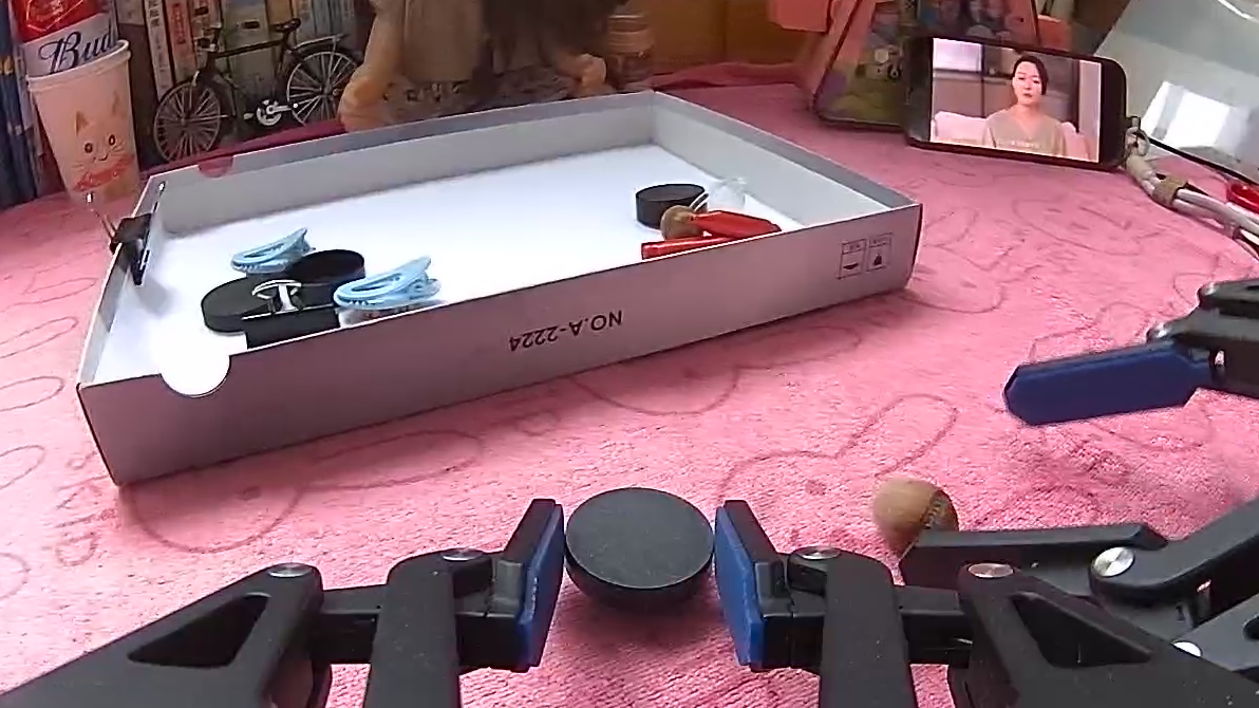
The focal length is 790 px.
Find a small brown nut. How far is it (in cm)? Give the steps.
Pixel: (915, 509)
Edges: (879, 531), (944, 490)
Apparent size = sqrt((944 - 879)**2 + (531 - 490)**2) = 77 px
Physical size ~ 1.8 cm
Distance = focal length * physical size / apparent size = 790 * 1.8 / 77 = 18.5 cm
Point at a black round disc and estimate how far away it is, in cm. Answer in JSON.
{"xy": [640, 541], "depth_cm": 16.3}
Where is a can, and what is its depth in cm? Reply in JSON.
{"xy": [63, 3], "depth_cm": 35.6}
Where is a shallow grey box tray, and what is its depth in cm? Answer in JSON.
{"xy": [503, 350], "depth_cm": 23.2}
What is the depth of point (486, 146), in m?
0.43
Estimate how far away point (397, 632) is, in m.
0.08
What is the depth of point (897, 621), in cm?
8.4
